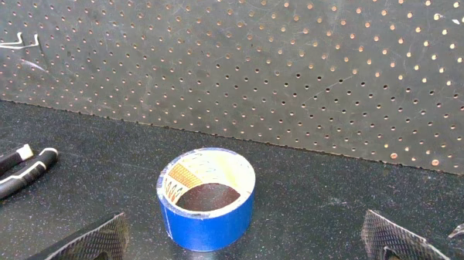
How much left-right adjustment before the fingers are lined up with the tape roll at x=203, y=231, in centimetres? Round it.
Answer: 4 centimetres to the left
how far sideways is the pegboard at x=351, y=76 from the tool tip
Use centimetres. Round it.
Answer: 12 centimetres to the right
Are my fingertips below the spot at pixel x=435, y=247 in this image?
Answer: no
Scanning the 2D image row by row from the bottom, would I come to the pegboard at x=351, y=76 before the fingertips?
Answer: no
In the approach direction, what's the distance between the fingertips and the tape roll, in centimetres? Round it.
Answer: 7 centimetres
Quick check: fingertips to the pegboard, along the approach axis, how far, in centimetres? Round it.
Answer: 22 centimetres
